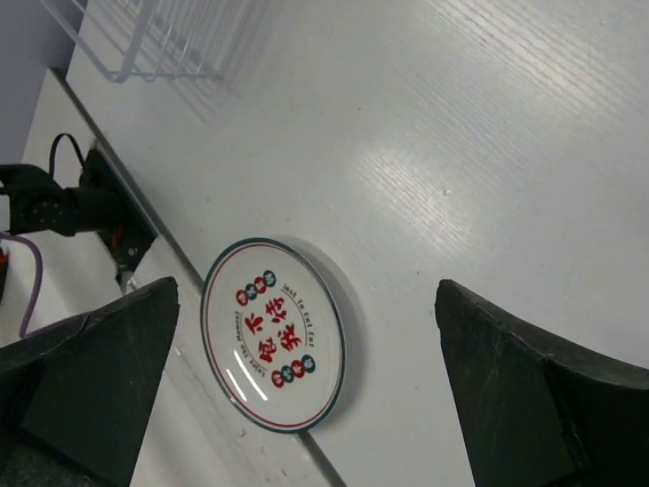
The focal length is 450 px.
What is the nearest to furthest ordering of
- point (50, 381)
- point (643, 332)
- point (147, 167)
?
point (50, 381) < point (643, 332) < point (147, 167)

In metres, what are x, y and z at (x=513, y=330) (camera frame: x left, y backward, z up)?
(-0.041, -0.098, -0.019)

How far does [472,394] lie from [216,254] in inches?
17.47

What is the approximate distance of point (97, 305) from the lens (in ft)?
2.349

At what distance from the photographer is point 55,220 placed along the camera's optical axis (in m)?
0.542

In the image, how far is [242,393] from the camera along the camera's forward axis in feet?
1.657

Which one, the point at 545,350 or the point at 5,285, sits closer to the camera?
the point at 545,350

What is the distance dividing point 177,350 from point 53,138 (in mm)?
441

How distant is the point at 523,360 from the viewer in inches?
3.31

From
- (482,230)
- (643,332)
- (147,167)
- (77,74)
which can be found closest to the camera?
(643,332)

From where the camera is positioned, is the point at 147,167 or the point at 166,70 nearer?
the point at 166,70

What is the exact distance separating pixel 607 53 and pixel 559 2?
0.047 m

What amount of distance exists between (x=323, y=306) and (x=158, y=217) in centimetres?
28.9

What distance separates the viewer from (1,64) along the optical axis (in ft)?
2.246

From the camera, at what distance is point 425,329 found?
37.3 centimetres

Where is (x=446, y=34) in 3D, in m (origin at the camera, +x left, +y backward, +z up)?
(-0.093, -0.338, 0.159)

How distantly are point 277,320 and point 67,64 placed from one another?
612 mm

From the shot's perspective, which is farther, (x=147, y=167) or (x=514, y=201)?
(x=147, y=167)

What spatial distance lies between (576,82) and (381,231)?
7.07 inches

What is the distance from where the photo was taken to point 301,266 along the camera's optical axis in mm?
435

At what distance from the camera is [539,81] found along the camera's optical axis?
303 millimetres

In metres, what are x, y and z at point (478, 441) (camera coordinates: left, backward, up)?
(-0.037, -0.110, -0.048)

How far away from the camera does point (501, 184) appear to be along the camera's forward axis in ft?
1.068
